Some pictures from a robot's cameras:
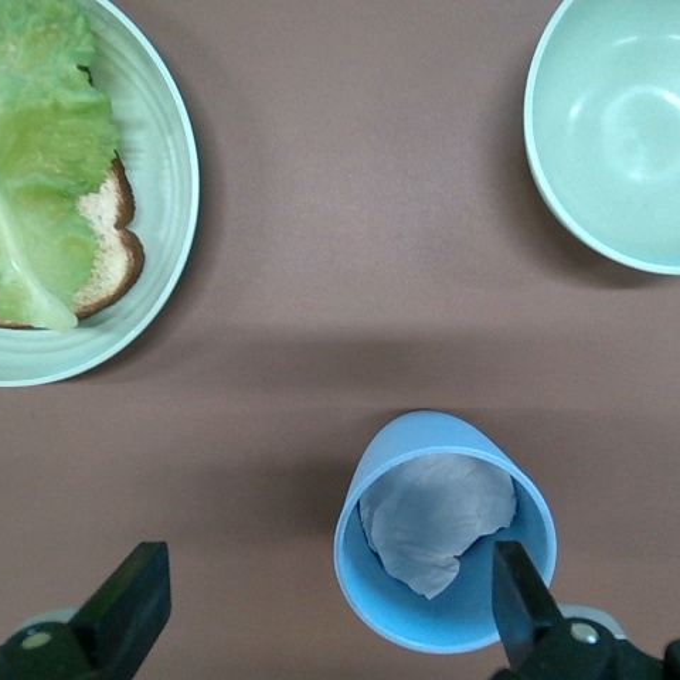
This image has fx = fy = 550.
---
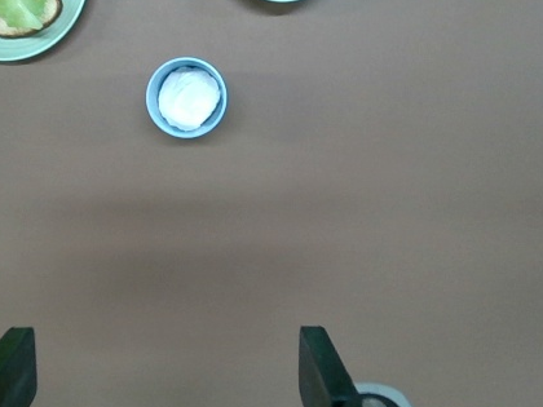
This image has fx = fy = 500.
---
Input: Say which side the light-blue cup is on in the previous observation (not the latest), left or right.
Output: right
